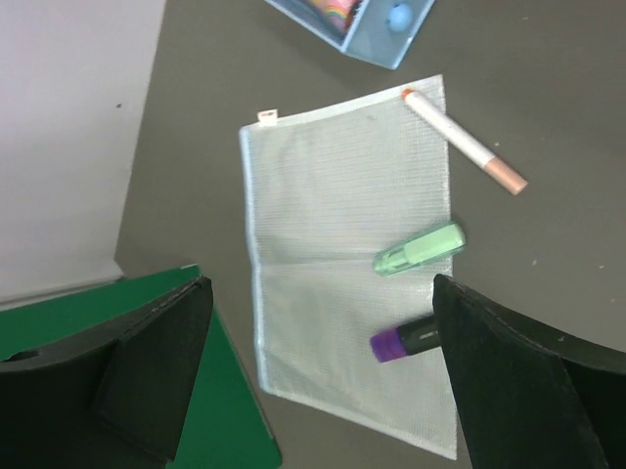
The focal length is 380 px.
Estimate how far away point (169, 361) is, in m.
0.110
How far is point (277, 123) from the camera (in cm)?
42.0
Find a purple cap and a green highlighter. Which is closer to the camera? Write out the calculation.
Purple cap: pixel (387, 349), depth: about 34.8 cm
Green highlighter: pixel (437, 243), depth: about 31.0 cm
Compare the depths: 31.0 < 34.8
Answer: green highlighter
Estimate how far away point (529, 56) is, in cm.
26.8
